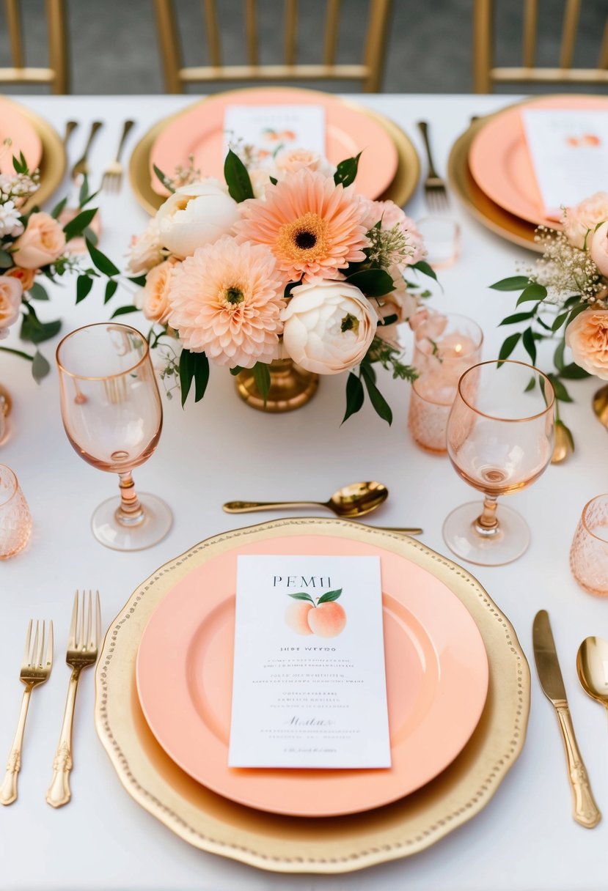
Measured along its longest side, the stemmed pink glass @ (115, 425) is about 19.4cm.
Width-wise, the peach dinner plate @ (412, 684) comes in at 26.8cm.
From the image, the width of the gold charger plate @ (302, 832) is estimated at 31.1cm.
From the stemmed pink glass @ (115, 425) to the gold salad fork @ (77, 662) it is 20.1cm.
